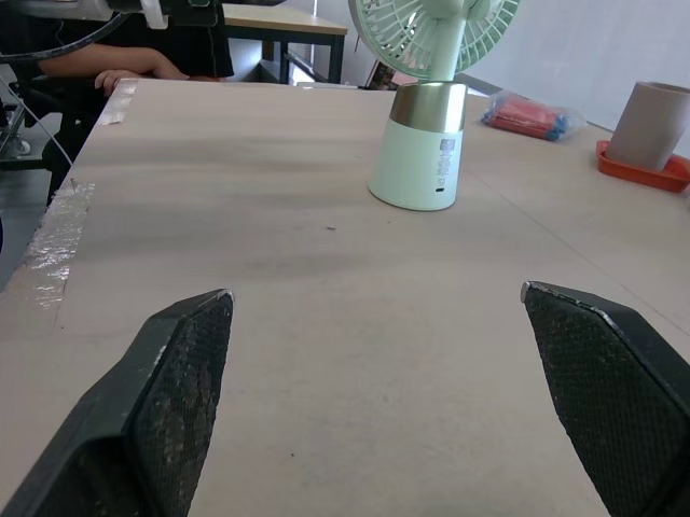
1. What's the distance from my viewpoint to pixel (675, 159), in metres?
0.487 m
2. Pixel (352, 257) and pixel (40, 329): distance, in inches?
6.8 in
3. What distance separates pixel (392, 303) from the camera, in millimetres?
239 mm
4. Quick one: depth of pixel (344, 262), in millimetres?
270 mm
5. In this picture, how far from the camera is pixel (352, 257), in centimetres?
27.6 cm
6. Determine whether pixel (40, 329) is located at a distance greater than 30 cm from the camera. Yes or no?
No
